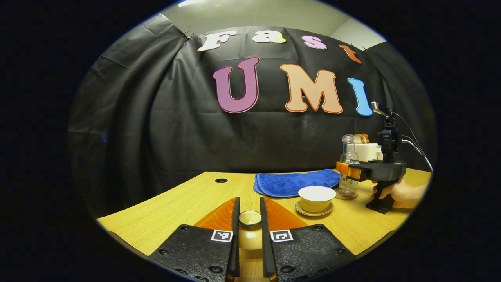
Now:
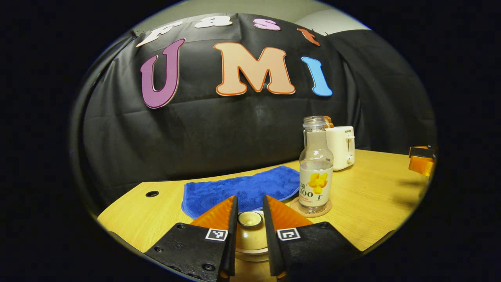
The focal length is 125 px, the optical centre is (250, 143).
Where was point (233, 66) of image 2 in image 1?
[297, 87]
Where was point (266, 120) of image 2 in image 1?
[319, 133]
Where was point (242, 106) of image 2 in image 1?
[303, 120]
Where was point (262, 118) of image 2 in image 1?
[317, 131]
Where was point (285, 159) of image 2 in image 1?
[329, 166]
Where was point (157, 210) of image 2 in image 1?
[231, 191]
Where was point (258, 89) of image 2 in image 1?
[315, 108]
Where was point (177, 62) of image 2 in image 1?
[256, 78]
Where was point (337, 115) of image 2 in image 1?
[374, 133]
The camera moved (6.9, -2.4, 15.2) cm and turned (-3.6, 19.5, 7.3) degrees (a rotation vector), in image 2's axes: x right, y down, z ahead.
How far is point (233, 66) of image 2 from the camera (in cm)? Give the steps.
Match in image 1: (297, 87)
Lens distortion: too large to triangulate
Depth: about 39.9 cm
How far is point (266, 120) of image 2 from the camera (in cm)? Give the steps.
Match in image 1: (319, 133)
Lens distortion: too large to triangulate
Depth: about 49.3 cm
